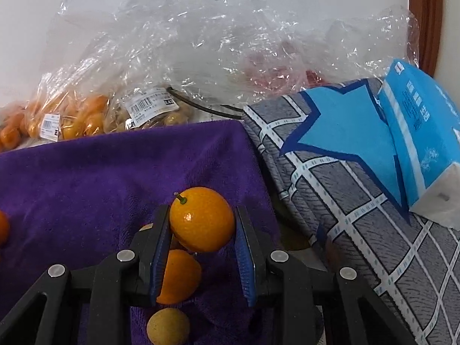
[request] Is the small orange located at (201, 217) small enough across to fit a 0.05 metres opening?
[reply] yes
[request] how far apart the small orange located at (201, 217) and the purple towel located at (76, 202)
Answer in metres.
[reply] 0.158 metres
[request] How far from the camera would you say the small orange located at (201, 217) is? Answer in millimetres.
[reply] 98 millimetres
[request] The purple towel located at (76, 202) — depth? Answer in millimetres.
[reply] 197 millimetres
